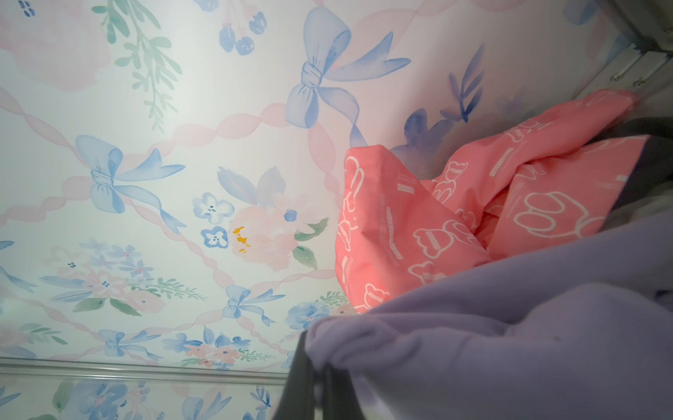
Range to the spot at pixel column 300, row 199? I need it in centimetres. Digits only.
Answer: 46.0
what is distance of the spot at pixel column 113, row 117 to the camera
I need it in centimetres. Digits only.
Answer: 34.5
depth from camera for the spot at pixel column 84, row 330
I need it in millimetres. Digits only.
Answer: 635
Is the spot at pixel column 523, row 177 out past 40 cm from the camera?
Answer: No
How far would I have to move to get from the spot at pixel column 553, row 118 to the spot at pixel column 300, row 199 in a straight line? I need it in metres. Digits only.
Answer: 0.377
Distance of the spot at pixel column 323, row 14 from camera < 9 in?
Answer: No
